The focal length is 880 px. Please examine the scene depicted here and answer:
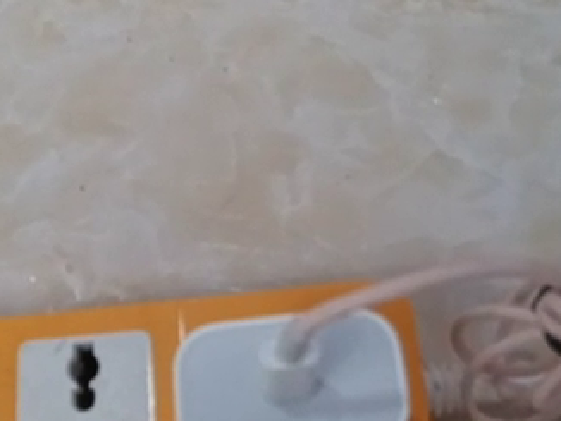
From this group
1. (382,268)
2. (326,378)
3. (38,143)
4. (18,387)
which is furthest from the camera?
(38,143)

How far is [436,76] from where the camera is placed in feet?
0.901

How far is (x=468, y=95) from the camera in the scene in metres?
0.271

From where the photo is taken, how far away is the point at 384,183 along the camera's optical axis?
0.259 meters

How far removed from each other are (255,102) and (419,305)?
0.083 metres

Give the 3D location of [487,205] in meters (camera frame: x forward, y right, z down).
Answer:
(0.254, 0.060, -0.001)

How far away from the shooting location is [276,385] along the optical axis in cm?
15.4

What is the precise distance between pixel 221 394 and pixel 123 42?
16.4 centimetres

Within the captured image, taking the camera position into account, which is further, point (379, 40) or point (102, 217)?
point (379, 40)

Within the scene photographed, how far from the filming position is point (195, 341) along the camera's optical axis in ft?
0.542

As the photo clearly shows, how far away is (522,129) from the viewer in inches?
10.39

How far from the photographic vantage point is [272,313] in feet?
0.688

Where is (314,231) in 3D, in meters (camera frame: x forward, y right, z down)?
(0.254, 0.010, 0.006)

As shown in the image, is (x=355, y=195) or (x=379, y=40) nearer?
(x=355, y=195)

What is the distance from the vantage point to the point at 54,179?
10.57 inches

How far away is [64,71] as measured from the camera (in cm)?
28.7

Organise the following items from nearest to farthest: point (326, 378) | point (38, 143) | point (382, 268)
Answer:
1. point (326, 378)
2. point (382, 268)
3. point (38, 143)

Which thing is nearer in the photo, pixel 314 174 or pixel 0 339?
pixel 0 339

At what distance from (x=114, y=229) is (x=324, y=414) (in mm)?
121

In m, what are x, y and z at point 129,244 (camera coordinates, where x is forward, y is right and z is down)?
(0.256, -0.044, 0.010)

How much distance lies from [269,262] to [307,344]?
9.8 cm

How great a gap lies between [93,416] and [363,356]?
0.076 metres

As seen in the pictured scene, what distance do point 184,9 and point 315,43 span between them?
48 millimetres
